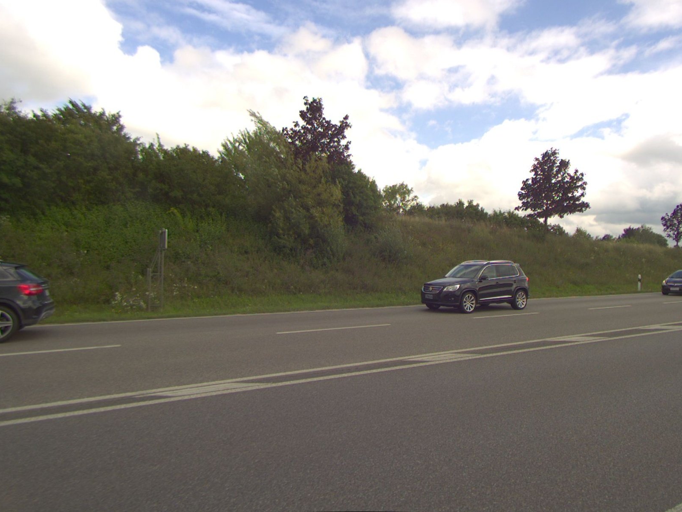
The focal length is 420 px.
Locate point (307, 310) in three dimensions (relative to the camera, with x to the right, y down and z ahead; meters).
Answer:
(-1.03, 1.63, 12.98)

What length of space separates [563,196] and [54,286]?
3230 cm

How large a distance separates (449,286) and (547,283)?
1537 centimetres

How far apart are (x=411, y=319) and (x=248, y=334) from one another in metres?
4.27

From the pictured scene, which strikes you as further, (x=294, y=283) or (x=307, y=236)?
(x=307, y=236)

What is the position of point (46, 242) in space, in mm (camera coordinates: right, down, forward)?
(-10146, -462, 15052)

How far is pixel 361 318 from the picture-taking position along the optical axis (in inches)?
432

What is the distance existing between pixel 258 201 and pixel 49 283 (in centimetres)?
1453

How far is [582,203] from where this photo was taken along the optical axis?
3024cm

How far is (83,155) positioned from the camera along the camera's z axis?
56.4ft

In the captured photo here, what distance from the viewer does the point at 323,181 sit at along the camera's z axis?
23369mm

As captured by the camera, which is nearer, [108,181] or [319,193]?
[108,181]

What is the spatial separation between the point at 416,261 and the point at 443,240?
13.6 feet

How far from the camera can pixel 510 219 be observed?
122ft

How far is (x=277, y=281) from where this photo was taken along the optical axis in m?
17.1

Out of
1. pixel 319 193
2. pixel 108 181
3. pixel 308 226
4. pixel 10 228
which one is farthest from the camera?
pixel 319 193

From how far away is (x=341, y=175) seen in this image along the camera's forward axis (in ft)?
73.8

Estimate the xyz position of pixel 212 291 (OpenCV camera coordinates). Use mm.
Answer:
(-4656, 1232, 15519)

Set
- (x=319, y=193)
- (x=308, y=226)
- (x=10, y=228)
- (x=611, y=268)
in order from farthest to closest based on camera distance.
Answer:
1. (x=611, y=268)
2. (x=319, y=193)
3. (x=308, y=226)
4. (x=10, y=228)

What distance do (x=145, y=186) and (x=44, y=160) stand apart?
379 centimetres

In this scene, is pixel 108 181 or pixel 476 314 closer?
pixel 476 314

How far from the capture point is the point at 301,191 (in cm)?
1998

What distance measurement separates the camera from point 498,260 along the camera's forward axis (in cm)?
2576
